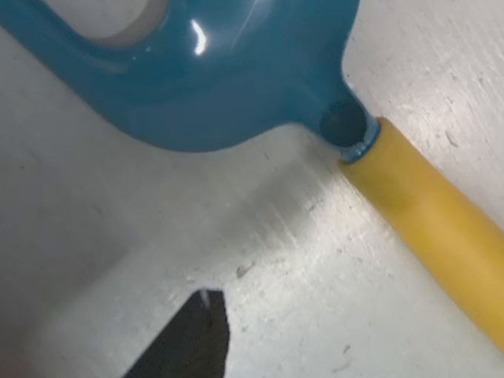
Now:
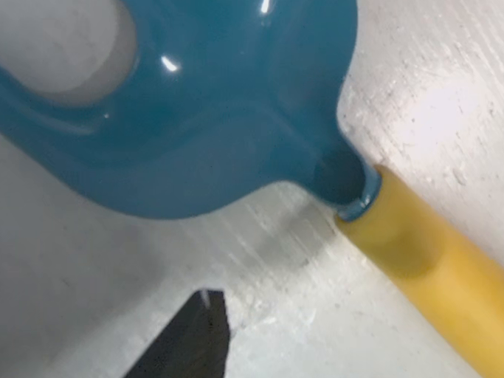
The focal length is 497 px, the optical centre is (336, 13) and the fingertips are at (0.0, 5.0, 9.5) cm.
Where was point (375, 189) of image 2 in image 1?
[374, 136]
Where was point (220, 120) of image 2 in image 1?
[238, 68]
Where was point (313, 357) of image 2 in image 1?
[316, 299]
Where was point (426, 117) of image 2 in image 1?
[421, 81]
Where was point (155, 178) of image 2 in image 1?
[180, 115]
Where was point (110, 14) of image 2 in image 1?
out of view
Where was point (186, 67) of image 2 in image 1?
[210, 21]
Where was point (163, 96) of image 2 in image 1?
[190, 45]
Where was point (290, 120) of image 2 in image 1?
[300, 74]
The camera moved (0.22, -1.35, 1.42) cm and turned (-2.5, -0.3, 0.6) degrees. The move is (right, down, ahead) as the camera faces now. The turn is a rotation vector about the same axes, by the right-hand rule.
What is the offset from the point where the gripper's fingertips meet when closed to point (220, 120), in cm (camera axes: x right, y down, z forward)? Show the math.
Same point in image 1: (238, 68)
Lens distortion: small
Corrected for the turn = (238, 68) rotated by (2.5, 0.3, -0.6) degrees = (242, 47)
Disparity in y = 47 − 120 = -73 px
Pixels from centre = 47 − 13 = 34 px
Depth = (focal length × move down − pixels from centre × move ahead) ÷ disparity = (497 × (-1.35) − 34 × 1.42) ÷ (-73) = (-670.95 − 48.28) ÷ (-73) = -719.23 ÷ (-73) = 9.9 cm
Right of the camera = (x − centre x) × depth ÷ focal length = (220 − 336) × 9.9 ÷ 497 = -2.3 cm
Down from the camera = (y − centre y) × depth ÷ focal length = (120 − 13) × 9.9 ÷ 497 = 2.1 cm
Offset = (right, down, depth) − fingertips = (-2.3, 2.1, 9.9) − (0.0, 5.0, 9.5) = (-2.3, -2.9, 0.4) cm
Between the fingers? no
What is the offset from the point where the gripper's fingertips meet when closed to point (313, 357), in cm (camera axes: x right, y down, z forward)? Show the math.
Same point in image 1: (316, 299)
Lens distortion: small
Corrected for the turn = (316, 299) rotated by (2.5, 0.3, -0.6) degrees = (322, 271)
Disparity in y = 271 − 357 = -86 px
Pixels from centre = 271 − 13 = 258 px
Depth = (focal length × move down − pixels from centre × move ahead) ÷ disparity = (497 × (-1.35) − 258 × 1.42) ÷ (-86) = (-670.95 − 366.36) ÷ (-86) = -1037.31 ÷ (-86) = 12.1 cm
Right of the camera ≈ -0.6 cm
Down from the camera ≈ 7.8 cm
Offset = (right, down, depth) − fingertips = (-0.6, 7.8, 12.1) − (0.0, 5.0, 9.5) = (-0.6, 2.8, 2.6) cm
Between the fingers? no
